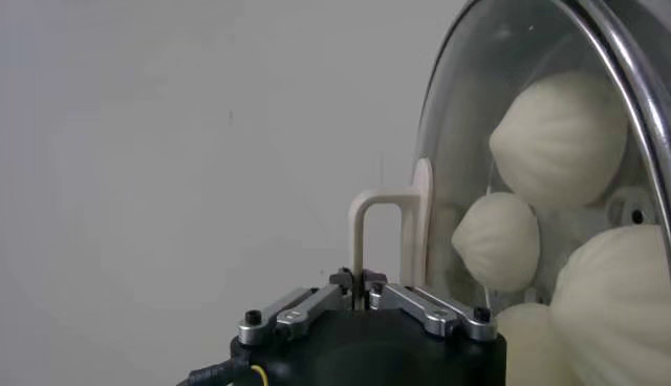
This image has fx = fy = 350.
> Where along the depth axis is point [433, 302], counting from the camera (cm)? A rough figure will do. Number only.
18
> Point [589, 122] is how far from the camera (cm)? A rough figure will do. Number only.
17
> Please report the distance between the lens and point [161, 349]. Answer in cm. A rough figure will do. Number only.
52
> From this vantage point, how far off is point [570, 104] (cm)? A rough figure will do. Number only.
19
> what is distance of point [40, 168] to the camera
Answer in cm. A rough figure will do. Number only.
49
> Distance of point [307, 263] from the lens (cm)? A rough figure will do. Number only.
51
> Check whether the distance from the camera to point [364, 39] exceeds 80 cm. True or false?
false
